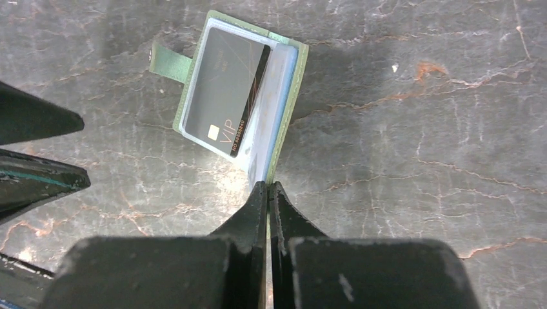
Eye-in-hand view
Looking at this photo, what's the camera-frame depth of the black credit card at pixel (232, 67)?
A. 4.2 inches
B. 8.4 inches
B.

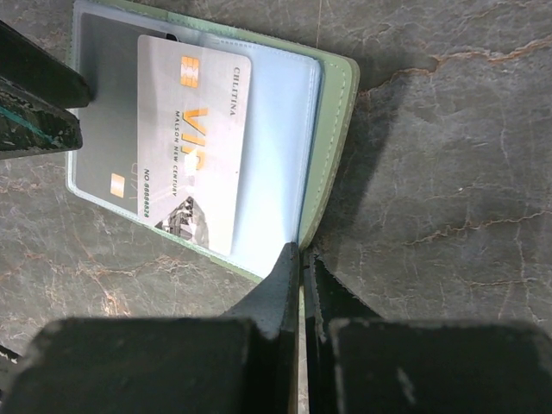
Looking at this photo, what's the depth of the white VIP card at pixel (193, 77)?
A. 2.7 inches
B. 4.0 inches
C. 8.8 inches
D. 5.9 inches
D.

